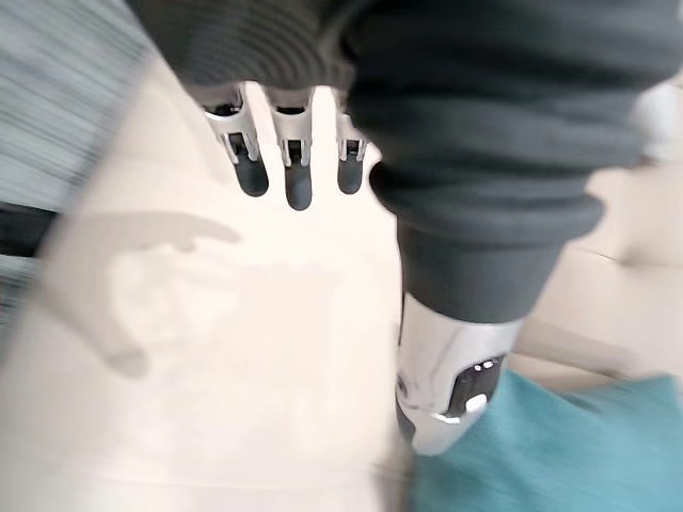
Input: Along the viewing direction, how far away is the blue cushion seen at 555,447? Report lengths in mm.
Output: 287 millimeters
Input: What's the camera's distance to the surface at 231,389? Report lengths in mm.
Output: 223 millimeters
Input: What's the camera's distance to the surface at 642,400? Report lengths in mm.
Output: 380 millimeters
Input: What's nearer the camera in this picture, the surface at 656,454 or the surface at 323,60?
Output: the surface at 323,60
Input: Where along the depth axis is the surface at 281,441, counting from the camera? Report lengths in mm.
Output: 249 millimeters
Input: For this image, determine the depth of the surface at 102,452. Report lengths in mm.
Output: 178 millimeters
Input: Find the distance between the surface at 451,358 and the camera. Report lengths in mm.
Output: 75 millimeters
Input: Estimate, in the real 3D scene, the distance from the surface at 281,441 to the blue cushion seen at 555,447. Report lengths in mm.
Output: 242 millimeters
